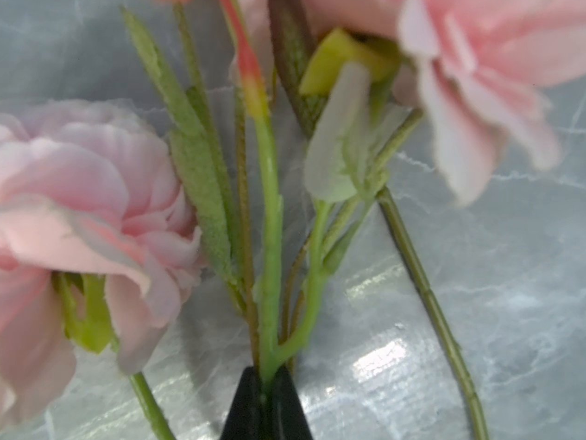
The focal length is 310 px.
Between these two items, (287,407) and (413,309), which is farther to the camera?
(413,309)

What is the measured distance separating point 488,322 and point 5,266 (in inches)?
5.50

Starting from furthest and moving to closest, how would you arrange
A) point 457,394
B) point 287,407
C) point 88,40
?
1. point 457,394
2. point 88,40
3. point 287,407

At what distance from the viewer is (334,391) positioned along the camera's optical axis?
0.115 meters

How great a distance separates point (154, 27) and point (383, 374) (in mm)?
137

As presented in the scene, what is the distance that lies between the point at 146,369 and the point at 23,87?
4.00 inches

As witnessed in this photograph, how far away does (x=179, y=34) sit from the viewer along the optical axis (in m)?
0.100

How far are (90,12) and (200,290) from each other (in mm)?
97

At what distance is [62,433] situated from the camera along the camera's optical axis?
0.359ft

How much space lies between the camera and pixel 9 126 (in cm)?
5.8

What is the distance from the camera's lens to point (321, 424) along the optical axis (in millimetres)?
116

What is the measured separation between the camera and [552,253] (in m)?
0.116

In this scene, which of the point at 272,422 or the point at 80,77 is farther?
the point at 80,77

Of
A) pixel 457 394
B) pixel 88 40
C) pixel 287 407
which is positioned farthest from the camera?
pixel 457 394

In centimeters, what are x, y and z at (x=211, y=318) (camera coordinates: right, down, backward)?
(-2.9, 3.2, -11.0)

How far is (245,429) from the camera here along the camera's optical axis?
0.070 metres

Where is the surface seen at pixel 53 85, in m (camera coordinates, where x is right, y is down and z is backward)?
(-0.083, -0.043, -0.098)

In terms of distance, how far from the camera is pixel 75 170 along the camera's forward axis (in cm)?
5.8

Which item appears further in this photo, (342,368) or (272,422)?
(342,368)

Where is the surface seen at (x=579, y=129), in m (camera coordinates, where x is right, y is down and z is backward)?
(0.096, -0.029, -0.113)

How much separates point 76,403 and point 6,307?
73mm

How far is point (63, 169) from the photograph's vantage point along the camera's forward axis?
0.188ft

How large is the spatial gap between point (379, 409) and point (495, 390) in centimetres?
4.1
